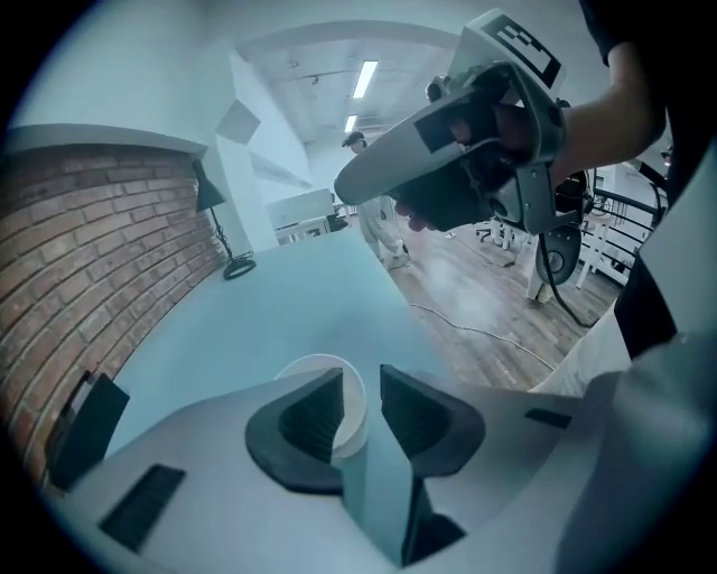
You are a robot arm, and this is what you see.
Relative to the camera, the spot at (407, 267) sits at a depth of 206 cm.
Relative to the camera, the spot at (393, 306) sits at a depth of 29 cm.
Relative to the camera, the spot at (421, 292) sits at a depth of 159 cm.
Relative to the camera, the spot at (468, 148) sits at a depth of 7 cm.
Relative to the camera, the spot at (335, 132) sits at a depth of 422 cm.
